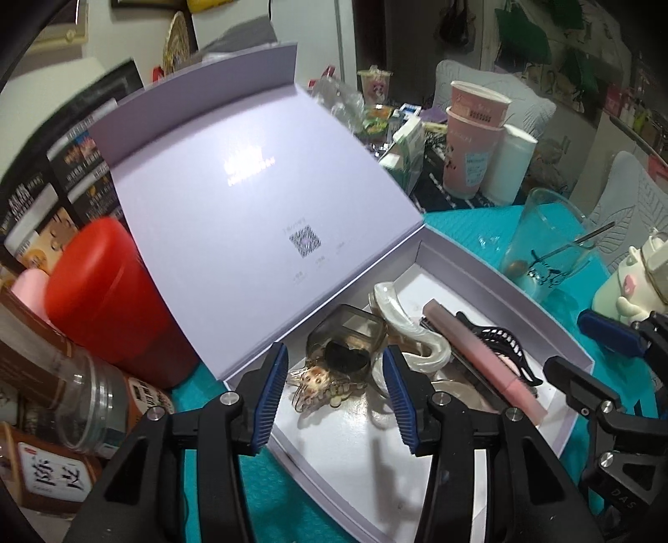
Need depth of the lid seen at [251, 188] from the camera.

The depth is 0.187 meters.

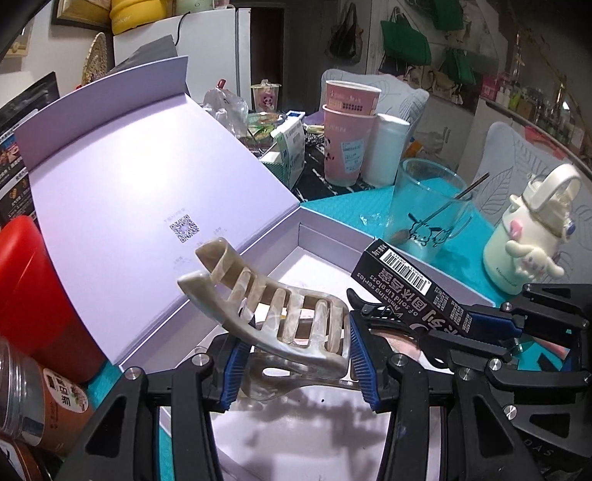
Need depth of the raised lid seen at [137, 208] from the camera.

The depth is 0.161 meters.

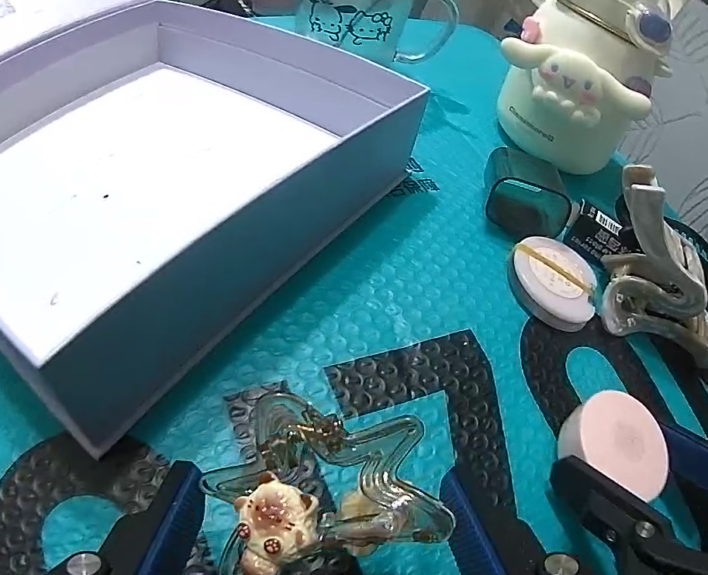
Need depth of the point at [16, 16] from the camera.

The depth is 0.215 meters.

